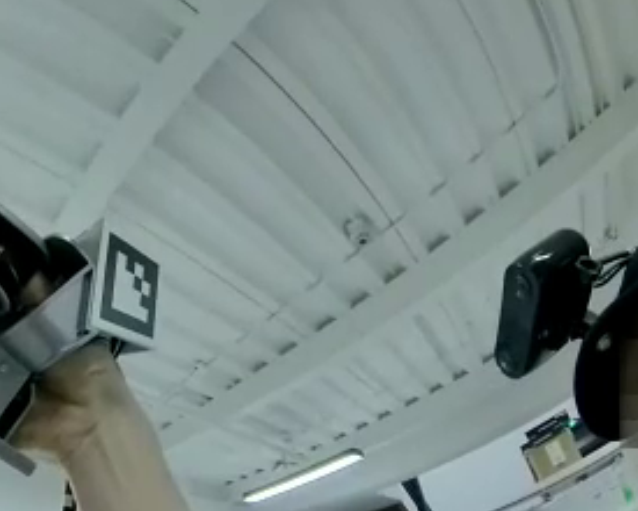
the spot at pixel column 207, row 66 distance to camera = 1.1 meters
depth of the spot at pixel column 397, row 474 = 3.4 meters
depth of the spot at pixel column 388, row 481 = 3.4 meters
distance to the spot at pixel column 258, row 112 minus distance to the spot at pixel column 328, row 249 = -0.5 meters
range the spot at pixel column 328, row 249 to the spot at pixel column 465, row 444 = 2.9 meters
